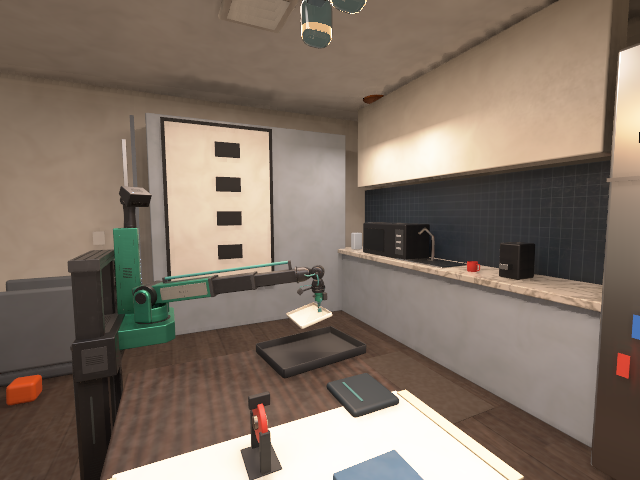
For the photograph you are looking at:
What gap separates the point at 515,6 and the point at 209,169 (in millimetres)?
3290

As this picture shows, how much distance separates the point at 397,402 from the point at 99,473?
1336mm

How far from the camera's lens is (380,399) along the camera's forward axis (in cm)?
114.9

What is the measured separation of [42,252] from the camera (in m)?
3.710

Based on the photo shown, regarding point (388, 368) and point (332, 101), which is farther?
point (332, 101)

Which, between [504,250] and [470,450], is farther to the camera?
[504,250]

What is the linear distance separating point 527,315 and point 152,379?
7.866 feet

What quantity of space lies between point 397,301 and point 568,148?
6.908ft

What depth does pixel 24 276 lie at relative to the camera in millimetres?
3657

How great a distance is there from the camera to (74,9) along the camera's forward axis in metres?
2.400

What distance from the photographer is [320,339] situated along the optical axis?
5.739ft

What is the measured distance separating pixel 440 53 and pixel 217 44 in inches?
82.95

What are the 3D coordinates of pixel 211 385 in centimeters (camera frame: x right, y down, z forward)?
(-43.9, 58.9, 129.5)

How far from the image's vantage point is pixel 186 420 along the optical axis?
1.076m

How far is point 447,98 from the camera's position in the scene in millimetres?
3220

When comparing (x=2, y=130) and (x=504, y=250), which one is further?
(x=2, y=130)

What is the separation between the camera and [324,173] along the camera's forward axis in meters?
4.546

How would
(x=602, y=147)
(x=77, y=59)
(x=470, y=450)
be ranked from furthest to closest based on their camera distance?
1. (x=77, y=59)
2. (x=602, y=147)
3. (x=470, y=450)

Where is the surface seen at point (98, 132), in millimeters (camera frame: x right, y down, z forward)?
(-2672, -1297, 3856)

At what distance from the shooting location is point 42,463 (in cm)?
188.9

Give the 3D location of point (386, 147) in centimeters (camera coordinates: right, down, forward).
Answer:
(86.1, -119.8, 414.1)

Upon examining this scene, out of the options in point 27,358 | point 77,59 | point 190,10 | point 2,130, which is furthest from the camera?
point 2,130

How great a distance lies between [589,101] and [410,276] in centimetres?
201.3
